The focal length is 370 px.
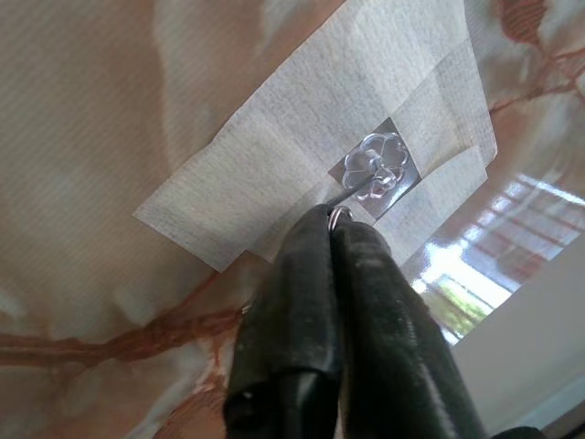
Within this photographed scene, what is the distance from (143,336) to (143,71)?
81mm

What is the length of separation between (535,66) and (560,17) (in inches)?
0.62

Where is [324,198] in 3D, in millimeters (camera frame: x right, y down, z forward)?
(11, -5, 116)

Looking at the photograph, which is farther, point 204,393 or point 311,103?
point 204,393

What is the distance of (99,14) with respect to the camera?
0.070 meters

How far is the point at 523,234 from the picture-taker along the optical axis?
0.198 metres

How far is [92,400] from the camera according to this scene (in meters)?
0.122

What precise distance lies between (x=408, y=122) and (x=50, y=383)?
0.448 ft

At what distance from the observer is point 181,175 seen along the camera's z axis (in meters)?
0.093

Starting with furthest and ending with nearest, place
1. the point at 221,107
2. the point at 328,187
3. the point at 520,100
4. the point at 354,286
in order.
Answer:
the point at 520,100
the point at 328,187
the point at 221,107
the point at 354,286

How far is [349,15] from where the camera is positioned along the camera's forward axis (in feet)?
0.291

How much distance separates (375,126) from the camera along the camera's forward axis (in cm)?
11.0

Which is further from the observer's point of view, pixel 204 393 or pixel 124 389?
pixel 204 393

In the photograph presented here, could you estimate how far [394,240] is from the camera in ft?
0.472

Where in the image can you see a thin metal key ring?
[339,215]

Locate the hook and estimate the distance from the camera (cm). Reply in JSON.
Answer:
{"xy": [374, 177], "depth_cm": 12.1}

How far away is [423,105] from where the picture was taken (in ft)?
0.375

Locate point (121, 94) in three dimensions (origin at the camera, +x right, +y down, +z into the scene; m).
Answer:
(-0.036, -0.026, 0.078)

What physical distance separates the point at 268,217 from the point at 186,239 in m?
0.024
